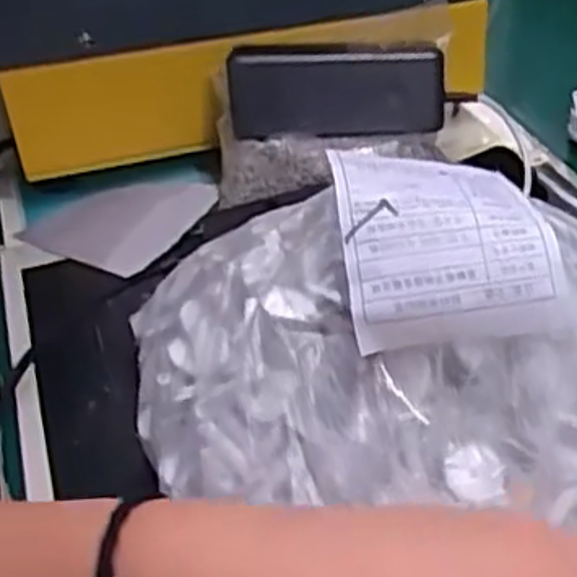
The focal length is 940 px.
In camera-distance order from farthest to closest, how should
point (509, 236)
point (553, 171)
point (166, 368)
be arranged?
point (553, 171) > point (166, 368) > point (509, 236)

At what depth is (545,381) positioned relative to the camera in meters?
0.320

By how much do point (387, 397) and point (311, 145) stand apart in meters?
0.278

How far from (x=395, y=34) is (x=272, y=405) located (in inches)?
15.09

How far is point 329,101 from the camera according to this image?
1.884 ft

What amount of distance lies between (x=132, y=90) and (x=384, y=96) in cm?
16.5

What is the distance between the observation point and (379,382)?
0.321m

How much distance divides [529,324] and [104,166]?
1.358 feet

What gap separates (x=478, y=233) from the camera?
323 mm

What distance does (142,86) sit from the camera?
62.8 cm

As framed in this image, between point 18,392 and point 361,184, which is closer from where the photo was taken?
point 361,184

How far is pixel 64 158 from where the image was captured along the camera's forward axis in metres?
0.649

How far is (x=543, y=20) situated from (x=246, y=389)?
36.29 inches

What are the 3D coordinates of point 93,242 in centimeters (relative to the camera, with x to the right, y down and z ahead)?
(-11.9, -2.7, 60.8)

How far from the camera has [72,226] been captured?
634mm

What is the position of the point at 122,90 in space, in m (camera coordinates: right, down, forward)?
(-0.103, -0.125, 0.631)

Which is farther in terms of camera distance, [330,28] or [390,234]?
[330,28]

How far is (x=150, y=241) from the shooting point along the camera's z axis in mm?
589

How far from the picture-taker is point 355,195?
0.340 m

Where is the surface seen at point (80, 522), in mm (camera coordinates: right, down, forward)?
(-57, 65, 266)

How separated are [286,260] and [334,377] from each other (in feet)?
0.190

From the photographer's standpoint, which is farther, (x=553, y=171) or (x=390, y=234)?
(x=553, y=171)

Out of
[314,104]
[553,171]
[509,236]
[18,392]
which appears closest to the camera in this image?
[509,236]
